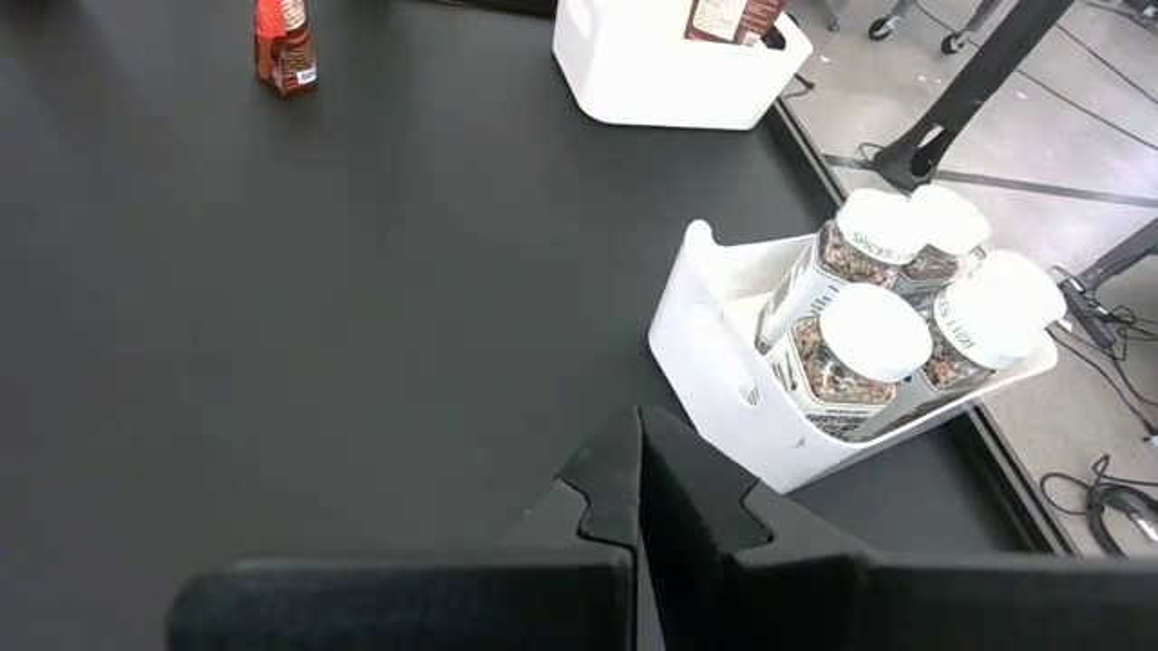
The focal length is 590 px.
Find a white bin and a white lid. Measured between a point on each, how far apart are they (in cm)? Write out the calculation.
White bin: pixel (657, 80), depth ~ 46.5 cm
White lid: pixel (874, 331), depth ~ 24.9 cm
Offset across the image ~ 20.9 cm
Depth offset = 46.5 - 24.9 = 21.6 cm
Distance = sqrt(offset across the image**2 + depth offset**2) = sqrt(20.9**2 + 21.6**2) = 30.1 cm
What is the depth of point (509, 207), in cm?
39.7
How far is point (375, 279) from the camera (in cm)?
33.0
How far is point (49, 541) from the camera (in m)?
0.22
